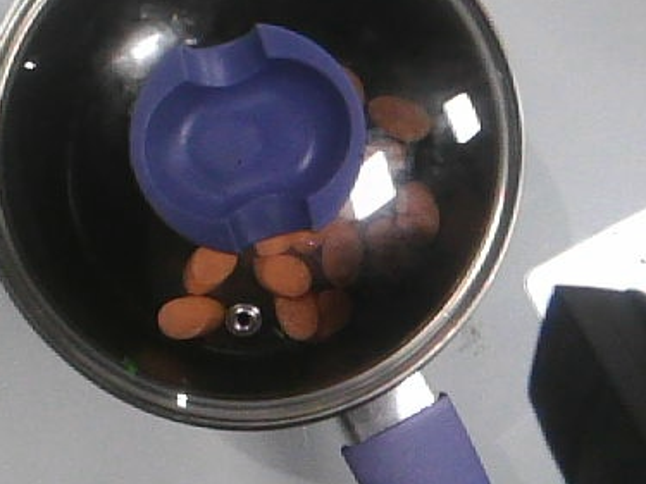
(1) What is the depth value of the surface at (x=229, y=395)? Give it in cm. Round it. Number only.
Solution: 27
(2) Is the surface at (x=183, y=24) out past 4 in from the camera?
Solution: yes
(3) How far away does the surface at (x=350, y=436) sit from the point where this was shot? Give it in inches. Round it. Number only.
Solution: 11
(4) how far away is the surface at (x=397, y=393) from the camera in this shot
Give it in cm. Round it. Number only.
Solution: 28
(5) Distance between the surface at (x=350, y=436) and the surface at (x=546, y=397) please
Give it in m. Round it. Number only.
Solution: 0.19
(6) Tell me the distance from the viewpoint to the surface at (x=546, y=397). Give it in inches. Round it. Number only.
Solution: 4
